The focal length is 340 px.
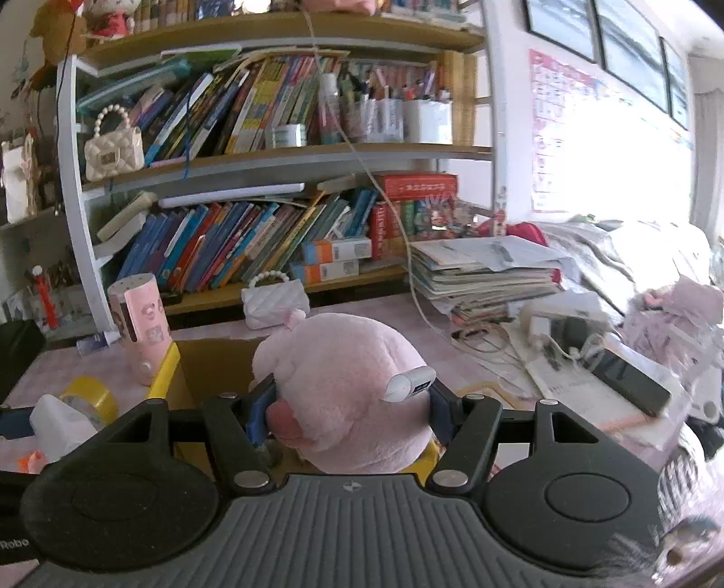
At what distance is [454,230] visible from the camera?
0.795 metres

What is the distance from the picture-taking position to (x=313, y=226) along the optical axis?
739 mm

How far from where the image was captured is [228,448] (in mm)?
66

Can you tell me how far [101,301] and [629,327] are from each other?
163.3cm

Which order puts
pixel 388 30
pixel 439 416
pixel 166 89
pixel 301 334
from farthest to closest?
1. pixel 388 30
2. pixel 166 89
3. pixel 301 334
4. pixel 439 416

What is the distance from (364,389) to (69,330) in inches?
34.28

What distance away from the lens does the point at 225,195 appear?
63.3cm

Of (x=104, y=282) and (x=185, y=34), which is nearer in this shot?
(x=185, y=34)

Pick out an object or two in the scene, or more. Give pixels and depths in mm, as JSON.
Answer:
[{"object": "pink plush pig", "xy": [344, 385], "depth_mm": 105}]

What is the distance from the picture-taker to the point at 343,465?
0.106 m

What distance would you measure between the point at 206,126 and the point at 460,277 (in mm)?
585

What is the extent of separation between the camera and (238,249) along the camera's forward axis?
2.320ft

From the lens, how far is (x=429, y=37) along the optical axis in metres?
0.600

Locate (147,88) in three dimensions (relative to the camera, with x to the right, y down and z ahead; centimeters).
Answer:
(-40.9, -42.8, 48.8)

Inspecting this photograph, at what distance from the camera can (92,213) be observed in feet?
1.872

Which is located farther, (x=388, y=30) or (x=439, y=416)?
(x=388, y=30)

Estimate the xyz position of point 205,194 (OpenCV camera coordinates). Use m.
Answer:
(-0.289, -0.212, 0.610)

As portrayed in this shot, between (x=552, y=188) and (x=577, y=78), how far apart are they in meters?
0.568
